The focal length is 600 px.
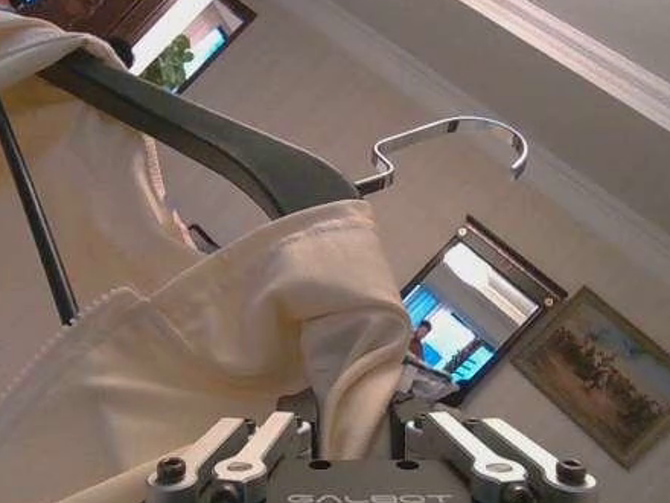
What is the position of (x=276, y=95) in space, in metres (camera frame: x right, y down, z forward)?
(-0.432, -1.144, 4.400)

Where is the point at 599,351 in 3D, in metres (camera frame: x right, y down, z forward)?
(1.470, 0.557, 3.323)

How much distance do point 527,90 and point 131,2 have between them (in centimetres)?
329.4

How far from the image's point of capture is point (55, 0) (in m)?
0.832

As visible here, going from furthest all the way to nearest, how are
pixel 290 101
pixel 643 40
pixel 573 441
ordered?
pixel 290 101
pixel 573 441
pixel 643 40

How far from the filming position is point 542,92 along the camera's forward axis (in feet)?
10.387

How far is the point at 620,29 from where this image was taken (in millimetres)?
2554

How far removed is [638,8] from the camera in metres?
2.382

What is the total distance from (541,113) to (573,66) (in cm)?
57.0

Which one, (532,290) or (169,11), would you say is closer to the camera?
(532,290)

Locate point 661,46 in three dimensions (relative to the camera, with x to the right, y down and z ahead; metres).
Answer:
(1.317, -0.826, 2.443)

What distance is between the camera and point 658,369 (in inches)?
126.93

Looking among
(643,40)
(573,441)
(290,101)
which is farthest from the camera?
(290,101)

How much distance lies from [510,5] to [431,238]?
1.418 metres

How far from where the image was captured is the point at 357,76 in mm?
4264

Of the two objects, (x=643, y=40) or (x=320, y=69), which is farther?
(x=320, y=69)

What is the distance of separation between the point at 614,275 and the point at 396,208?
135.1 centimetres

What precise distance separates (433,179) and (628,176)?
115.4cm

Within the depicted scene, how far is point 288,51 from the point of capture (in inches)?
176.52

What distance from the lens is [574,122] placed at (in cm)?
316.3

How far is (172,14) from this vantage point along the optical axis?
5059 millimetres

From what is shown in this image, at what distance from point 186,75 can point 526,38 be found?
9.480ft

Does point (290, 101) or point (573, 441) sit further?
point (290, 101)
